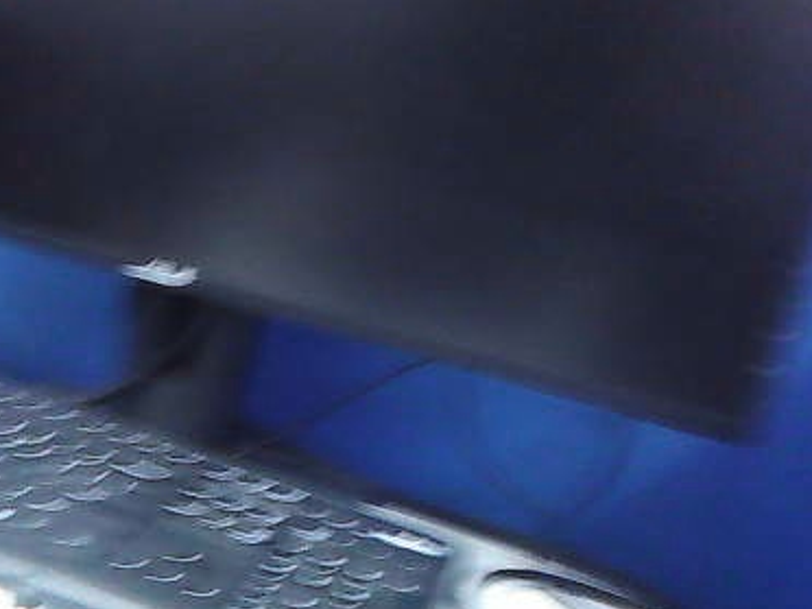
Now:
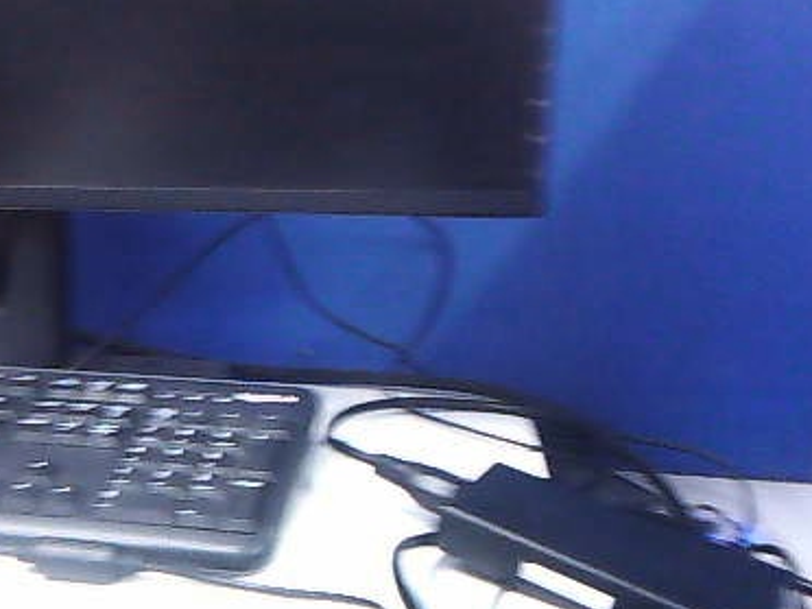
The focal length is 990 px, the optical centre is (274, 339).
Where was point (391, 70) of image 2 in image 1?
[625, 268]
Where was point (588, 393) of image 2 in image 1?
out of view
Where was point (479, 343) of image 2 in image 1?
[637, 536]
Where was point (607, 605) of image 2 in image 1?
out of view
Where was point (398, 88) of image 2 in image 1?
[628, 286]
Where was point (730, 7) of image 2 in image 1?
out of view
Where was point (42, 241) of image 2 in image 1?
[234, 333]
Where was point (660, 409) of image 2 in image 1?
out of view
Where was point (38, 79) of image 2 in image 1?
[276, 193]
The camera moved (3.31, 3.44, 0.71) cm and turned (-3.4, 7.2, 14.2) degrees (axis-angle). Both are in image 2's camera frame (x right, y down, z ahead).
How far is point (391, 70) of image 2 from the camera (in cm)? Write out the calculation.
Match in image 1: (625, 268)
Lens distortion: small
Without the rotation = (625, 268) rotated by (3.4, -7.2, -14.2) degrees = (460, 146)
Parallax in y = 146 - 70 = 76 px
Pixels from centre = 146 - 339 = -193 px
Depth = (focal length * move down - pixels from centre * move ahead) / parallax = (990 * 3.44 - (-193) * 0.71) / 76 = (3405.6 - (-137.03)) / 76 = 3542.63 / 76 = 46.6 cm
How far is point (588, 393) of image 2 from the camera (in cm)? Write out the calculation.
Match in image 1: out of view, so can't triangulate
Depth by eye ~ 65.8 cm
